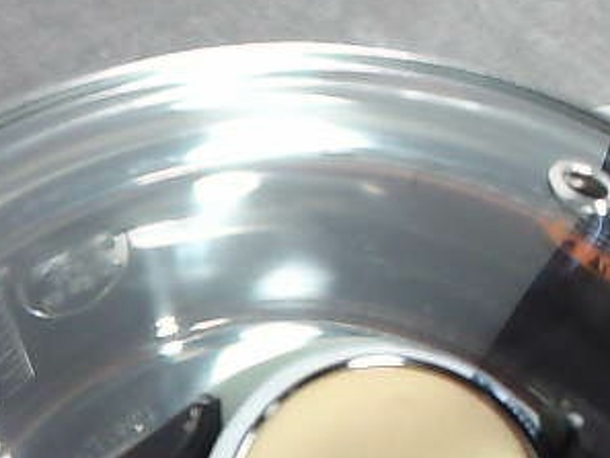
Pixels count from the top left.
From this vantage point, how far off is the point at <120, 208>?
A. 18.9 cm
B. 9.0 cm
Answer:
A
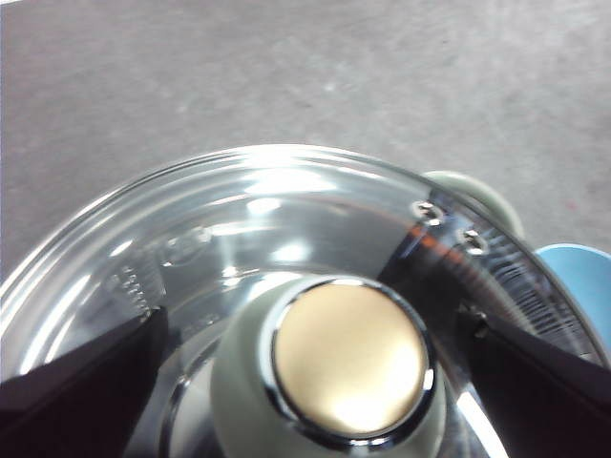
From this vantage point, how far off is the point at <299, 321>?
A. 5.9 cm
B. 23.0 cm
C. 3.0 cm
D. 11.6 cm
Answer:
D
